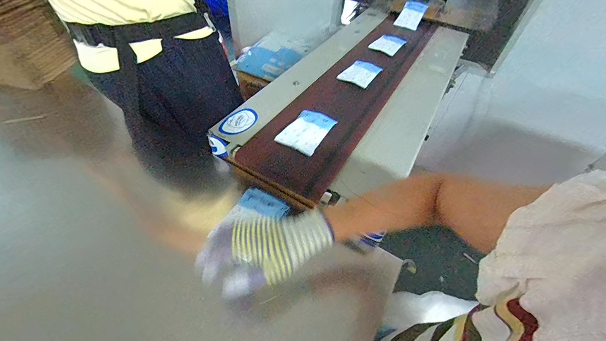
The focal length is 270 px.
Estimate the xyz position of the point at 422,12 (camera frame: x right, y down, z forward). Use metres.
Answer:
(0.449, -0.593, 1.008)

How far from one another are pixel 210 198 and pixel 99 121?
0.491 metres

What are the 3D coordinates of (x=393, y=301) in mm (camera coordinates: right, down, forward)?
(209, 306, 624)

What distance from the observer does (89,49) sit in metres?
0.487

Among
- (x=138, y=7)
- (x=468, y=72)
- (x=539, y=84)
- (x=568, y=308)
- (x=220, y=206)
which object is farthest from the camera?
(x=468, y=72)

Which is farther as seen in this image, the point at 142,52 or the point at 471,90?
the point at 471,90

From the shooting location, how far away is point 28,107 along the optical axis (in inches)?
31.00

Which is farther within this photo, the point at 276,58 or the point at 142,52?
the point at 276,58

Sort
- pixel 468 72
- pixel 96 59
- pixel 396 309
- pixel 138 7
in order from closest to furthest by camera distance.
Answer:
1. pixel 138 7
2. pixel 96 59
3. pixel 396 309
4. pixel 468 72

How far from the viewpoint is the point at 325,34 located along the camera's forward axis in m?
1.298

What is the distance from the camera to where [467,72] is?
116.4cm

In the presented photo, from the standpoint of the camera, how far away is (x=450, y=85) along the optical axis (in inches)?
44.32

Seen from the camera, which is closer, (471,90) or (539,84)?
(539,84)

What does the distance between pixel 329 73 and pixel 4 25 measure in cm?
83.9

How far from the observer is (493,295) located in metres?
0.232

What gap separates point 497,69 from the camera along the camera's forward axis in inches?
44.97

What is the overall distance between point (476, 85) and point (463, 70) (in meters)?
0.109

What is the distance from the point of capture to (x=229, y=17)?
1491 mm

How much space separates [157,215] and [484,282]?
998mm

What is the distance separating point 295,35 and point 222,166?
0.996 meters

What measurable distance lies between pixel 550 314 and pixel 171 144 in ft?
2.284

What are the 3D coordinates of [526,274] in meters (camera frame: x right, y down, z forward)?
(0.164, 0.076, 0.197)

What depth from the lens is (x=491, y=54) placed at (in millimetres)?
1154
